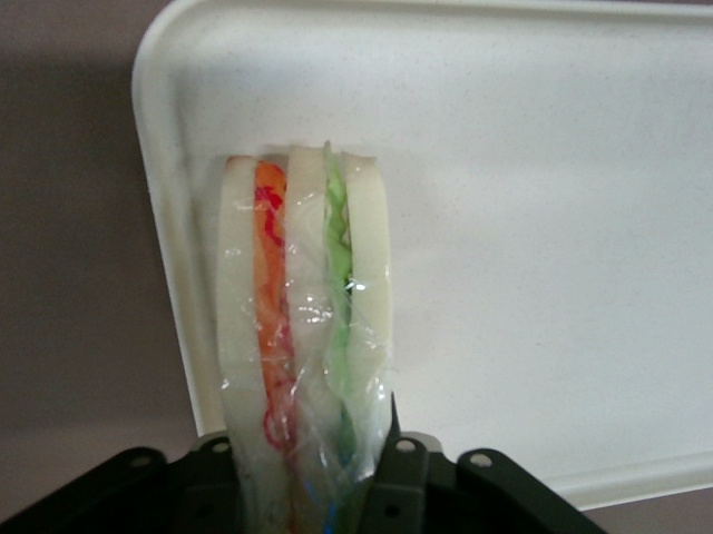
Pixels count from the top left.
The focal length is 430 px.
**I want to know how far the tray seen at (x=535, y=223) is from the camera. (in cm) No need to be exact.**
Roughly 18 centimeters.

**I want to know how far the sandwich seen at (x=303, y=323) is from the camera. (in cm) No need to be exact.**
Roughly 11 centimeters.

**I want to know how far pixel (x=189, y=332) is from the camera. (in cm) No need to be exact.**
Roughly 17 centimeters.

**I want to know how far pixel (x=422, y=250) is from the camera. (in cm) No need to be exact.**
Roughly 18 centimeters.

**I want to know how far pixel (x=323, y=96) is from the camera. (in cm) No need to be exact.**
Roughly 15 centimeters.

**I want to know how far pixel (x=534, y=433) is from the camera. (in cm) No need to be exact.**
Roughly 24 centimeters.

